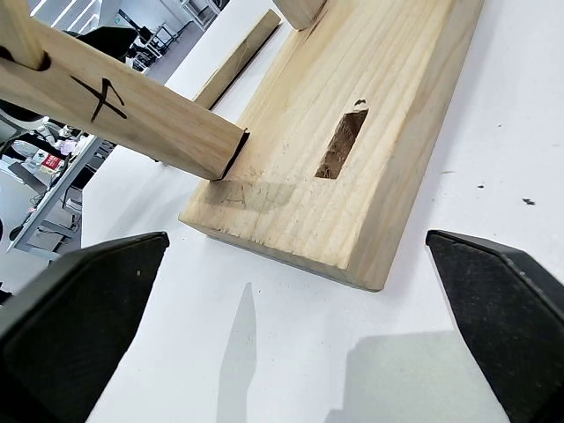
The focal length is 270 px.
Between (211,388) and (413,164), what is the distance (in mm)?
139

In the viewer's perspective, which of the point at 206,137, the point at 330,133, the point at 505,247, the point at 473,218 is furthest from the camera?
the point at 206,137

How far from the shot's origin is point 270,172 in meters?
0.15

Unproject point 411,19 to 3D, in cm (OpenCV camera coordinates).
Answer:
(6.0, -10.2, 13.2)

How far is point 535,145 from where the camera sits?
0.307ft

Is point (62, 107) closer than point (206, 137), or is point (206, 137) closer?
point (62, 107)

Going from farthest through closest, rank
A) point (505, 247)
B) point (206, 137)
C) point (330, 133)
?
point (206, 137) > point (330, 133) > point (505, 247)

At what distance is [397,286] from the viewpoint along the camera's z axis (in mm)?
98

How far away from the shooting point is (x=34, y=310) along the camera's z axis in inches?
1.96

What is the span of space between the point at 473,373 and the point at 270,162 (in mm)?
127

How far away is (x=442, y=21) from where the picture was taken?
11.8 centimetres

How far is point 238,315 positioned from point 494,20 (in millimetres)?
197

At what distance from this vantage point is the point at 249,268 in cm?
15.4

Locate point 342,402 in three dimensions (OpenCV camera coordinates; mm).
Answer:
(18, 61, 92)

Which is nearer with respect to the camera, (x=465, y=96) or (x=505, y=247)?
(x=505, y=247)

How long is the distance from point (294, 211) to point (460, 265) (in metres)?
0.07

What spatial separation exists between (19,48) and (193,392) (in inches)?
7.01

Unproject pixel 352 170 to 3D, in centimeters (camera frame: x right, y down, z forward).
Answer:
(2.5, -2.2, 10.9)

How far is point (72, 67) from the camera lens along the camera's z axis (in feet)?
0.42

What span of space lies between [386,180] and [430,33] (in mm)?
76

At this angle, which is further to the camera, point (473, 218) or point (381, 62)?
point (381, 62)

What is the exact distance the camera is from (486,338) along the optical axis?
0.07 m

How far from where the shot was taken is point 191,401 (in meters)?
0.14
